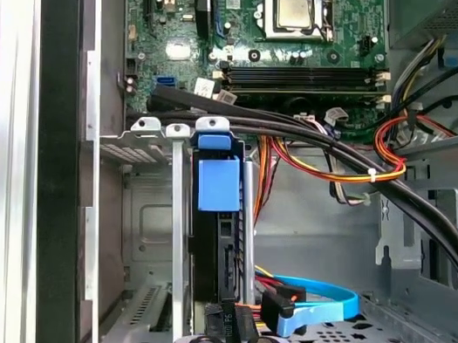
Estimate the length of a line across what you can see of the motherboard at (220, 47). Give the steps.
Physical size ≈ 24.4 cm
Edges: (126, 47), (386, 47)
Apparent size = 386 - 126 = 260 px
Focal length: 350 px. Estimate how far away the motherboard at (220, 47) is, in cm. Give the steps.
Depth = focal length × physical size / apparent size = 350 × 24.4 / 260 = 32.8 cm
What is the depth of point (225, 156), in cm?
18.0
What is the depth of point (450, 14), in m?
0.270
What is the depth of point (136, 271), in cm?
32.4
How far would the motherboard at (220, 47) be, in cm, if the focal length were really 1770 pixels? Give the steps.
Depth = focal length × physical size / apparent size = 1770 × 24.4 / 260 = 166.1 cm
